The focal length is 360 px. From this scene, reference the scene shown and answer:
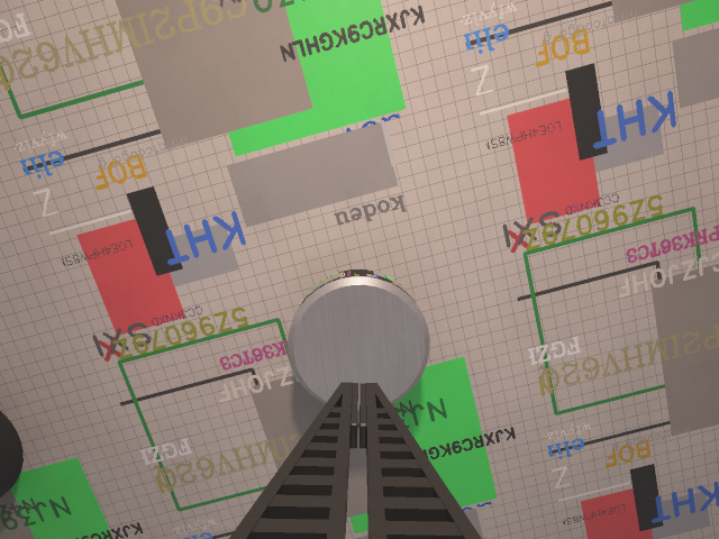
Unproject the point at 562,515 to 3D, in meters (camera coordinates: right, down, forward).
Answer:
(0.153, 0.186, 0.272)

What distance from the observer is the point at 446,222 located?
23.5cm

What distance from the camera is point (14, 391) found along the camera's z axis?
9.78 inches

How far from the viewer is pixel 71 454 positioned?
0.843ft

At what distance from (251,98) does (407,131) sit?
0.098 meters

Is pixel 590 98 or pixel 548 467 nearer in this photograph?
pixel 590 98

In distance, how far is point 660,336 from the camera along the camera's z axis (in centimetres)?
25.0

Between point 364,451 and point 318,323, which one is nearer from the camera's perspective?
point 318,323

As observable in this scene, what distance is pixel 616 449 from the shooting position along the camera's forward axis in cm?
26.4

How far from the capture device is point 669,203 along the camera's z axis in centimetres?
23.6

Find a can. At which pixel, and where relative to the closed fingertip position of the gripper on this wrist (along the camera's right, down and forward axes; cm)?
[358, 336], offset (0.0, -0.6, 7.8)

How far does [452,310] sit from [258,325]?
13.1 centimetres

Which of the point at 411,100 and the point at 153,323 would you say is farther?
the point at 153,323

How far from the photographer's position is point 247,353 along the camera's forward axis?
247mm

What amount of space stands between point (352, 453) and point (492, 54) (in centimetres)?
28.0

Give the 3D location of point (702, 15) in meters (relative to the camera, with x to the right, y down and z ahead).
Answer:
(0.207, -0.154, 0.217)

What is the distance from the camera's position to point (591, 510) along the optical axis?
27.2 cm

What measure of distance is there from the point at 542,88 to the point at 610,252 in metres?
0.116
